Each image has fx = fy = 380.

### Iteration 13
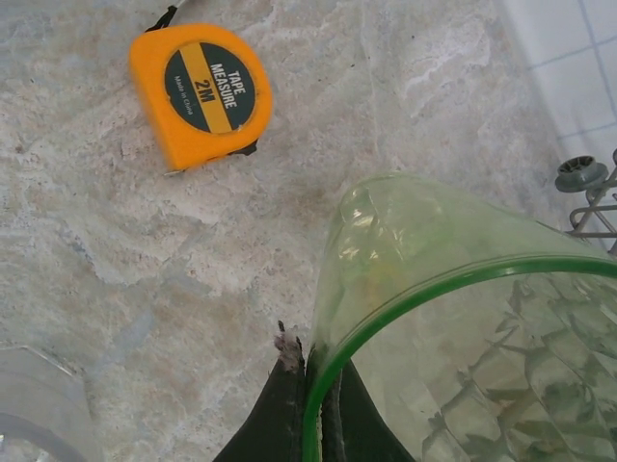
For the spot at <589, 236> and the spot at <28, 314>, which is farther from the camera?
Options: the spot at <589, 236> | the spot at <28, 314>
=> the spot at <589, 236>

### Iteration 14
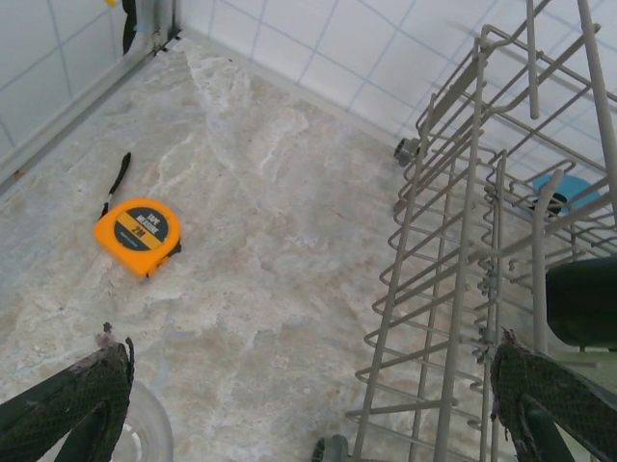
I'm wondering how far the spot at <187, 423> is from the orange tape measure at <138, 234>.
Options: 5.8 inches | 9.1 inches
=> 5.8 inches
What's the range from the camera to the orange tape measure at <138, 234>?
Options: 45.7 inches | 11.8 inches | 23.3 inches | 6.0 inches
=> 11.8 inches
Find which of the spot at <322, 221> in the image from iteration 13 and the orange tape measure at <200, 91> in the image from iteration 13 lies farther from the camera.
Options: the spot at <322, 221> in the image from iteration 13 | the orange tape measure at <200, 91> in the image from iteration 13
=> the spot at <322, 221> in the image from iteration 13
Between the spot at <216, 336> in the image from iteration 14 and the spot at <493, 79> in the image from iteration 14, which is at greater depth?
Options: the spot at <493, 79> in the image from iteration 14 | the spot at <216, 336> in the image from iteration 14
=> the spot at <493, 79> in the image from iteration 14
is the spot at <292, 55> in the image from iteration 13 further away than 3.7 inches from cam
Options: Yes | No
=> Yes
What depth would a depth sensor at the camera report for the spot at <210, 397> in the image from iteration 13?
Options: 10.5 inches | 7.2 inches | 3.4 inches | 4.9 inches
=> 7.2 inches
